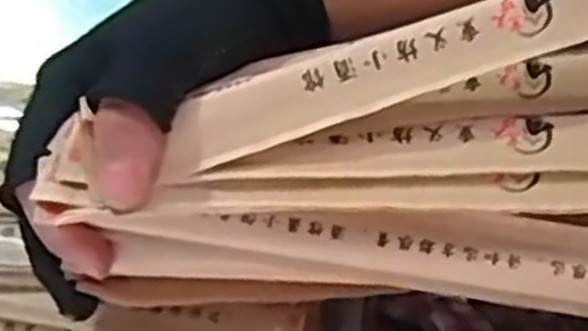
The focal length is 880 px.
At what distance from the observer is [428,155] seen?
32.2 cm

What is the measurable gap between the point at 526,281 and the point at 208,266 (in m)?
0.118

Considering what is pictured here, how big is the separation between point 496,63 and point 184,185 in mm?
120

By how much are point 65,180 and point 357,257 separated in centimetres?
10.4

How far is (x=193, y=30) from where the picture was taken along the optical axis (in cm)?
33.7

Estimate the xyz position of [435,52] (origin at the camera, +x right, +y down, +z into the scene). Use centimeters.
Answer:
(5.2, -4.1, 32.1)

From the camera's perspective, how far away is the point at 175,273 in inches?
13.40

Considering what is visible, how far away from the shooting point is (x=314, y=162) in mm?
321

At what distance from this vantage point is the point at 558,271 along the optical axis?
314mm

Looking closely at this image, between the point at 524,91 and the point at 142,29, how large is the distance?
0.487ft

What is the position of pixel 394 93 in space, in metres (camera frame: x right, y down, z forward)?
(0.036, -0.026, 0.319)

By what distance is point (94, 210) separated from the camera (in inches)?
12.47

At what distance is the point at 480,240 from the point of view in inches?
12.48

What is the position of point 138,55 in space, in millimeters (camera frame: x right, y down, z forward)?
(-55, -40, 328)

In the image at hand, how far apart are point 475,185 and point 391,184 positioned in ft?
0.101

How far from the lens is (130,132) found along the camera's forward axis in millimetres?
309

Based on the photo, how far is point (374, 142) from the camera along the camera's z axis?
32.5cm

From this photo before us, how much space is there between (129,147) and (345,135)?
0.075 metres
